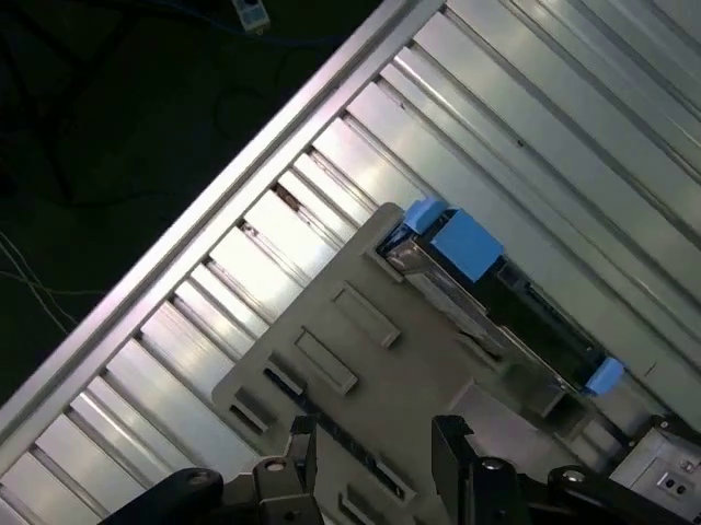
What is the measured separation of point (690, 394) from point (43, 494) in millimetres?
516

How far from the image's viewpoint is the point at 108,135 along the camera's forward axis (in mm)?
1173

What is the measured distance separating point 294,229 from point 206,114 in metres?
0.982

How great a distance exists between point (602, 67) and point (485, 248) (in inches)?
10.71

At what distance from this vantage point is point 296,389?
1.017 ft

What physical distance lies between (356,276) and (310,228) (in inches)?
2.10

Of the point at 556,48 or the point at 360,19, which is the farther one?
the point at 360,19

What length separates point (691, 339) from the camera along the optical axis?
34.5cm

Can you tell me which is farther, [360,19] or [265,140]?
[360,19]

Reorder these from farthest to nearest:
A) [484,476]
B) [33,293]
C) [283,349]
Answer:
1. [33,293]
2. [283,349]
3. [484,476]

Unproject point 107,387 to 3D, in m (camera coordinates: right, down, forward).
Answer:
(-0.189, 0.095, 0.339)

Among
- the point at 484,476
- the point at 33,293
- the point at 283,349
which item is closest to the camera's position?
the point at 484,476

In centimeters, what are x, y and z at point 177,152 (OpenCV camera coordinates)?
(-46.2, -31.3, 117.8)

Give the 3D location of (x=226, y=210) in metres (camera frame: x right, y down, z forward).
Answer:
(-0.097, -0.045, 0.345)

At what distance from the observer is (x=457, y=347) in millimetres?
334

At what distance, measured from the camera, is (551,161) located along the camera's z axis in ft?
1.143

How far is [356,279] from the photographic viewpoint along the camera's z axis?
0.335 m

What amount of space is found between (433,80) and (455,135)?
1.89 inches

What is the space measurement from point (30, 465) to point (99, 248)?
38.09 inches

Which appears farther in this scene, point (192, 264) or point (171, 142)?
point (171, 142)

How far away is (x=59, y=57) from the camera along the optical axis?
1155 millimetres

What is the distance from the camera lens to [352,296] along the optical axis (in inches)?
12.88

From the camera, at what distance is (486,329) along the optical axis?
0.221 metres
